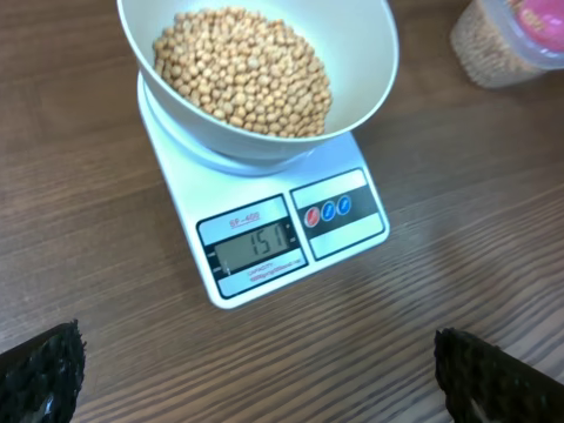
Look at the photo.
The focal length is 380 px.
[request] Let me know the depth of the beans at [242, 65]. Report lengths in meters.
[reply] 0.248
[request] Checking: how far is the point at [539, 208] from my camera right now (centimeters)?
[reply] 38.4
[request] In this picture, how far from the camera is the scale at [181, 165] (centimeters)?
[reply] 26.1
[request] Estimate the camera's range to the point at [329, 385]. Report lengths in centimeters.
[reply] 27.1
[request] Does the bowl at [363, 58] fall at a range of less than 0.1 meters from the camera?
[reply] Nope
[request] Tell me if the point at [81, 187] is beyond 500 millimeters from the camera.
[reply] Nope
